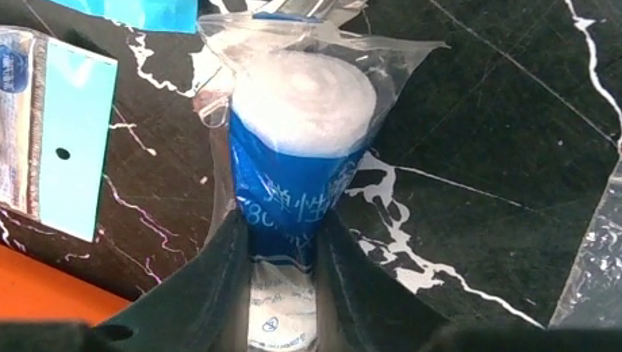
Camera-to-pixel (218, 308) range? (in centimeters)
8.6 cm
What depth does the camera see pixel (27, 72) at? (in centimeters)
16.4 cm
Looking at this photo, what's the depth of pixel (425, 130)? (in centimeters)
14.0 cm
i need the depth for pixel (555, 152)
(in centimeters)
13.4 cm
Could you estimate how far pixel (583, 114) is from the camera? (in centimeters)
12.6 cm
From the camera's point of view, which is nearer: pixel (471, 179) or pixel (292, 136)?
pixel (292, 136)
